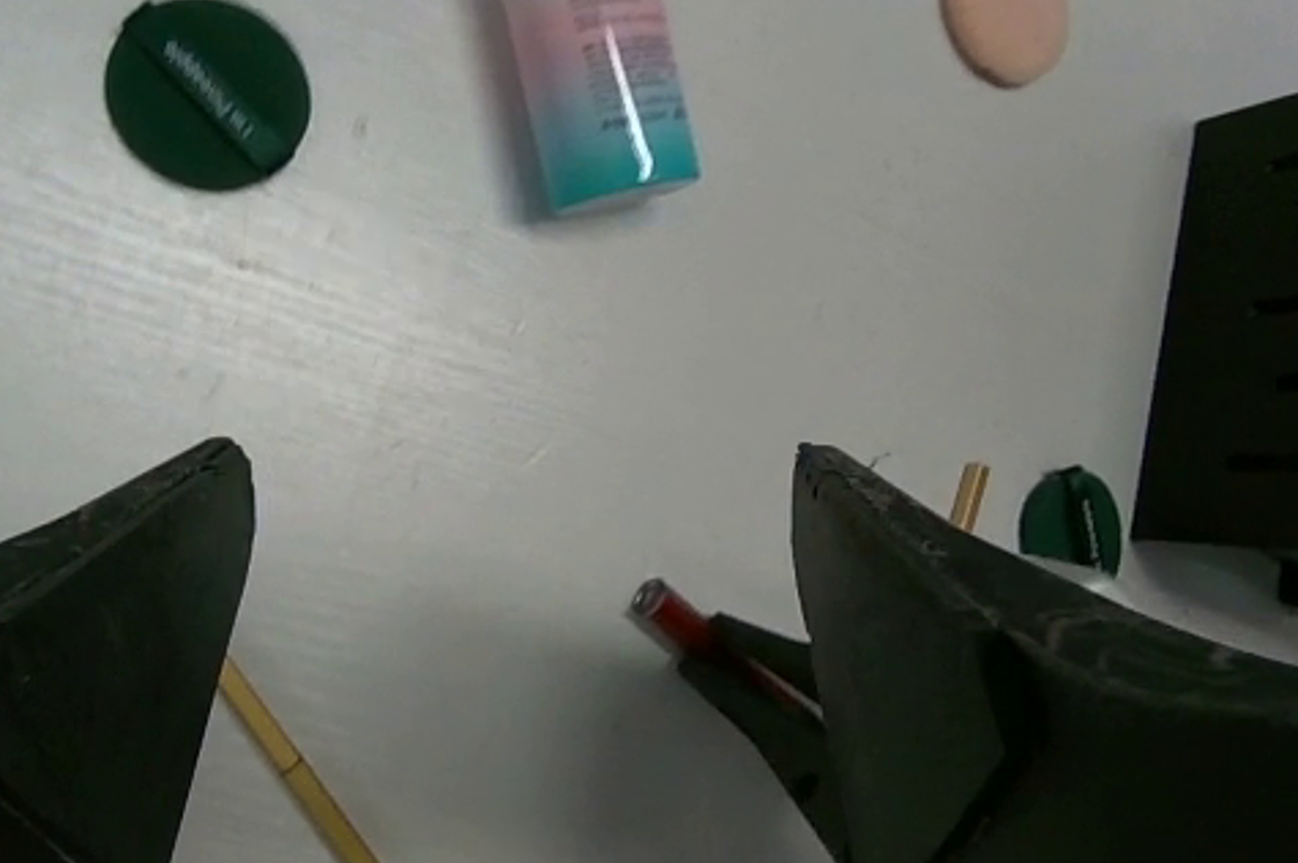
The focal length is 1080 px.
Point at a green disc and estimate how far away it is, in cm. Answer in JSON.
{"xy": [203, 77], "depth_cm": 27.6}
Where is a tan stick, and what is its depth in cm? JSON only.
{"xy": [299, 779], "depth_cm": 27.8}
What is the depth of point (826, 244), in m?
0.372
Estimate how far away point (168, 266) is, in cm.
27.7
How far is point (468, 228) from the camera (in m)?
0.315
